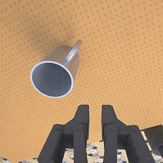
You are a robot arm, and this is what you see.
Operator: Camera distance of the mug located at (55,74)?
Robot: about 10.7 inches
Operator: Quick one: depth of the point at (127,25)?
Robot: about 9.3 inches
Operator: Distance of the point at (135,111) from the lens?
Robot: about 13.9 inches
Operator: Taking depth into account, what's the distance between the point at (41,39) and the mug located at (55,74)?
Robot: about 3.3 inches
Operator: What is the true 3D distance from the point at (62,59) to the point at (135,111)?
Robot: about 11.6 inches
